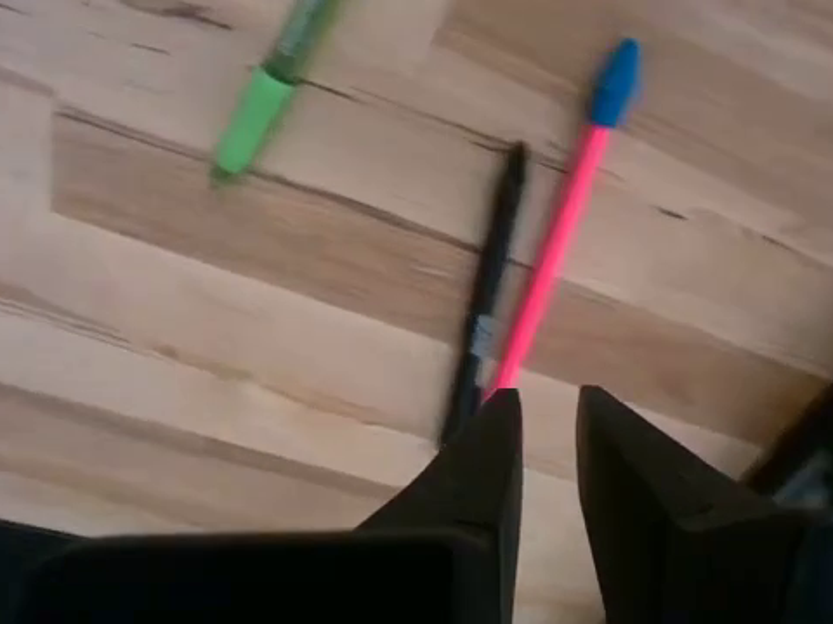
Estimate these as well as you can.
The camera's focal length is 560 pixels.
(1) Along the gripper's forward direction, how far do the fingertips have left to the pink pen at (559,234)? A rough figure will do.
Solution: 4 inches
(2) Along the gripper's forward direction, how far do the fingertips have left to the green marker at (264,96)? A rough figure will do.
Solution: 3 inches
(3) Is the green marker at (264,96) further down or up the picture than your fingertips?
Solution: up
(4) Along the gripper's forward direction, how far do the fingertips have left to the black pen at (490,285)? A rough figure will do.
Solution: 4 inches
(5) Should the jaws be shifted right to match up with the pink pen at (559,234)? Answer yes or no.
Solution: yes
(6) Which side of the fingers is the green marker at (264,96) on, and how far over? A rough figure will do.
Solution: left: 3 inches
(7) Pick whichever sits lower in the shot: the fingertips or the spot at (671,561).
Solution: the spot at (671,561)
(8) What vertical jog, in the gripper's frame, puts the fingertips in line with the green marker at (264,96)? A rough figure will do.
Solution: up: 2 inches
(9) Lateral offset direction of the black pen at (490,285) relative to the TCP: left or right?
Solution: left
